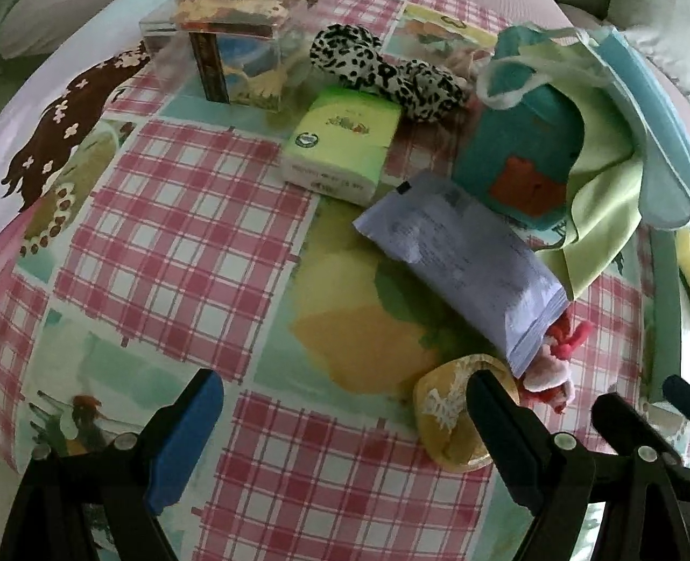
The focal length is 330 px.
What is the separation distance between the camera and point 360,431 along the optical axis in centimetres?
12.9

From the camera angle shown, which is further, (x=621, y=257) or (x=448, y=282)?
(x=621, y=257)

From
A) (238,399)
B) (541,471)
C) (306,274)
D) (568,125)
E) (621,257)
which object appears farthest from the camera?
(621,257)

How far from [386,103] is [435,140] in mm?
42

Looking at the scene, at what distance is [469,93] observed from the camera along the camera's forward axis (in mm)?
177

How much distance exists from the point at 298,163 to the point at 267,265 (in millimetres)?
48

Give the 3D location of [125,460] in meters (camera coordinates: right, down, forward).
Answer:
(-0.055, 0.045, 0.060)

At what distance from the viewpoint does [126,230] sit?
0.467ft

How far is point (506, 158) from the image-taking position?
5.16 inches

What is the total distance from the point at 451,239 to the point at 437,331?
1.70 inches

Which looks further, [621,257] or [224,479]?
[621,257]

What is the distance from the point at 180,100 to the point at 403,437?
0.764 feet

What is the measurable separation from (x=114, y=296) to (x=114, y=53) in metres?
0.22

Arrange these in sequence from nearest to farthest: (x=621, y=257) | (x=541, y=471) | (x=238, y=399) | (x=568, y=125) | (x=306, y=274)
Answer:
(x=541, y=471), (x=568, y=125), (x=238, y=399), (x=306, y=274), (x=621, y=257)

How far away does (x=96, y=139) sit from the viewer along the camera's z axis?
15.7 cm

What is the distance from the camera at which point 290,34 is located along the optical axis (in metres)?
0.14

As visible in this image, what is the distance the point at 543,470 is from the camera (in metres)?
0.06

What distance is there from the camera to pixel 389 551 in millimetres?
109

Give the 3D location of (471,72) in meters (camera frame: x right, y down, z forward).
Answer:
(0.086, -0.142, 0.182)

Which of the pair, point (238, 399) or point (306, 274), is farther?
point (306, 274)

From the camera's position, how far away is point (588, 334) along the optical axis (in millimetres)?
138

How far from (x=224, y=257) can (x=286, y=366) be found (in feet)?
0.19

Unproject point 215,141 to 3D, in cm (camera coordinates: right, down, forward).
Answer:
(-7.3, -7.9, 16.5)
